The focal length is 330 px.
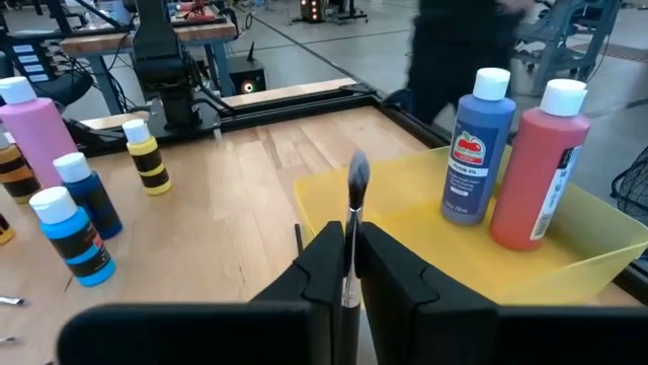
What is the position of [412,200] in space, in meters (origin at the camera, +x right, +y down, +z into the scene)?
(0.109, 0.025, 0.397)

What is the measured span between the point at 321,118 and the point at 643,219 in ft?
5.314

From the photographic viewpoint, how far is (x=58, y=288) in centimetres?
32.0

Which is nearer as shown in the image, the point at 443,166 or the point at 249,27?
the point at 443,166

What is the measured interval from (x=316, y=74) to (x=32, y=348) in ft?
11.728

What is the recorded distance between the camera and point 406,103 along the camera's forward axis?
63.3cm

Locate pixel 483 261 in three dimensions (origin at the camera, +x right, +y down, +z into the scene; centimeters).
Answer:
(16.0, 8.0, 32.4)

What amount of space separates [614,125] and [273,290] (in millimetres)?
3157

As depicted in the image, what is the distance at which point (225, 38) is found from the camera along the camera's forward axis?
1700 millimetres

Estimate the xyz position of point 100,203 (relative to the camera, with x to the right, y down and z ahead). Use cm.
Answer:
(-24.3, 2.6, 35.7)

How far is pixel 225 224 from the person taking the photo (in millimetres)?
388

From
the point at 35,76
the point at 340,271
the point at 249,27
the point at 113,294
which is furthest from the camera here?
the point at 249,27

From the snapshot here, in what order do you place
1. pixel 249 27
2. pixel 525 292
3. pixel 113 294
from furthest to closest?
pixel 249 27 → pixel 113 294 → pixel 525 292

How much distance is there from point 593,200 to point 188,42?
178.5 centimetres

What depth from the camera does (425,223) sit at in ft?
1.224

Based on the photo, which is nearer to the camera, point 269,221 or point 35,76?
point 269,221

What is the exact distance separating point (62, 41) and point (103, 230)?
1680mm

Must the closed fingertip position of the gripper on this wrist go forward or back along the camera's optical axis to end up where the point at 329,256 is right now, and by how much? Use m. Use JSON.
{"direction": "back", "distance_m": 0.031}

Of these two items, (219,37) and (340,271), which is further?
(219,37)

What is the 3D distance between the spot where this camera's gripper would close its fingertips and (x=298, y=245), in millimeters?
251

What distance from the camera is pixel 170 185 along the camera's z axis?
45.7cm

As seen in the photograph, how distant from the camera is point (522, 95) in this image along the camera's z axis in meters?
2.913

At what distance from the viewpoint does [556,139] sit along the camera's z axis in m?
0.262

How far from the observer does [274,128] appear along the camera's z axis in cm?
60.7

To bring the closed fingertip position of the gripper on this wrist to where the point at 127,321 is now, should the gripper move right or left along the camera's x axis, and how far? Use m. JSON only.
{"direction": "left", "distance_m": 0.030}

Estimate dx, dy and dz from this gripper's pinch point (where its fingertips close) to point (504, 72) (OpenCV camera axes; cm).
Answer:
(15.4, -11.6, 18.6)

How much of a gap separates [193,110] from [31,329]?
39.5cm
